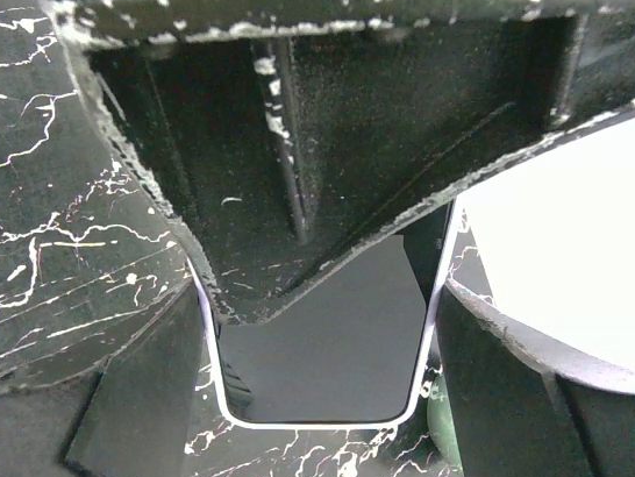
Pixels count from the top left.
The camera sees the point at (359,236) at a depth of 8.9 cm.
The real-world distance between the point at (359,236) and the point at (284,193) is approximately 1.8 cm.
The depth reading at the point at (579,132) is 6.1 cm.
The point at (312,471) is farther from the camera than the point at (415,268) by 25.2 cm.
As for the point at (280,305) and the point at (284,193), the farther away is the point at (280,305).
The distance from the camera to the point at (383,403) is 17.3 cm.
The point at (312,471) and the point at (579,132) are 38.7 cm apart.
